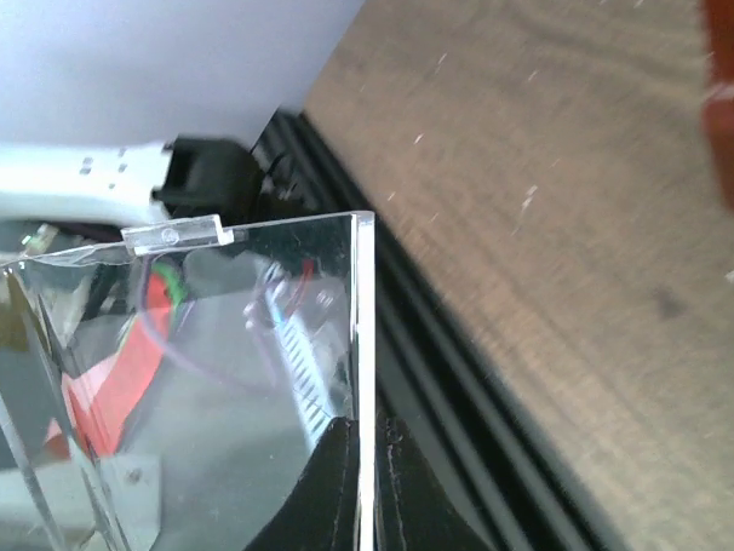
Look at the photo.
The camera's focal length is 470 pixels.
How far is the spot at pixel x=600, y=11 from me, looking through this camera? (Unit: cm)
30.6 centimeters.
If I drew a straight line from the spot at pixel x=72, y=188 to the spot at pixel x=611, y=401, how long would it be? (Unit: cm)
40.0 centimeters.
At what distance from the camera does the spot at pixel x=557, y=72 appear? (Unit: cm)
31.6 centimeters.
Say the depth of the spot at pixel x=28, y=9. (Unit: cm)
53.3 centimeters.
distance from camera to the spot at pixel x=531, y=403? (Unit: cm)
25.6 centimeters.
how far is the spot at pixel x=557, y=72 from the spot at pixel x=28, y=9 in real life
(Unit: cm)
58.7 centimeters.
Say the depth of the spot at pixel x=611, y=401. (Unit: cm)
22.6 centimeters.
